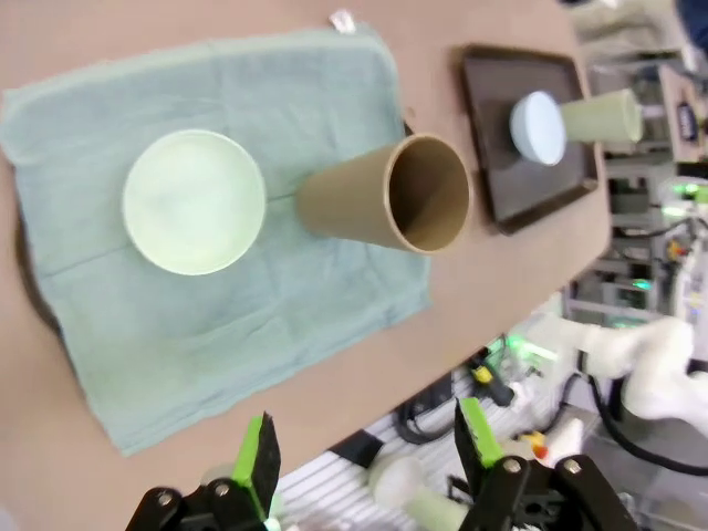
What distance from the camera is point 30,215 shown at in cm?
25.7

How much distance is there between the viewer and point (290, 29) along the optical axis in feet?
1.26

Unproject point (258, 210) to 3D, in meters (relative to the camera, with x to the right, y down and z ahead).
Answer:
(-0.079, -0.055, 0.342)

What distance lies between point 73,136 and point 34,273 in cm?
12.0

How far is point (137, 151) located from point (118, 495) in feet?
1.14

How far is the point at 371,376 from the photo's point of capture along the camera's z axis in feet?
1.73

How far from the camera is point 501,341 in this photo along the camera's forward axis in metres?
0.90

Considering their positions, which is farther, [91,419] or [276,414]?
[276,414]

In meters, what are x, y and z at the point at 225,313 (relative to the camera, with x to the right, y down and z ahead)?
(-0.120, 0.039, 0.377)

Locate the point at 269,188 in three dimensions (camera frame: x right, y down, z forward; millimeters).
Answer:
(-79, -86, 390)

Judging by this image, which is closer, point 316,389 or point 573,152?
point 316,389

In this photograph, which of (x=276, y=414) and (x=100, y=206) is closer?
(x=100, y=206)

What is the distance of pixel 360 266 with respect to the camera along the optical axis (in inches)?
18.44

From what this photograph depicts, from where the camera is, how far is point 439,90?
0.54 m

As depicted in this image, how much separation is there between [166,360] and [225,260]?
112 millimetres

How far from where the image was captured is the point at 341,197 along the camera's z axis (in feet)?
1.06

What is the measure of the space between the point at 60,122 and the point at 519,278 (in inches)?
28.60

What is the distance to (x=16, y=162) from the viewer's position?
238 mm

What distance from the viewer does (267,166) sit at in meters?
0.39

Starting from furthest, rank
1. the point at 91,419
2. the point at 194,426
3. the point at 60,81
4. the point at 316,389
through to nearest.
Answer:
1. the point at 316,389
2. the point at 194,426
3. the point at 91,419
4. the point at 60,81

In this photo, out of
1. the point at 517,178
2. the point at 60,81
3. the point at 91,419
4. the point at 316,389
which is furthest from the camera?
the point at 517,178

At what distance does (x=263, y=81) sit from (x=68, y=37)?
20.4cm

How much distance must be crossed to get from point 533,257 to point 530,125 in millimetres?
284
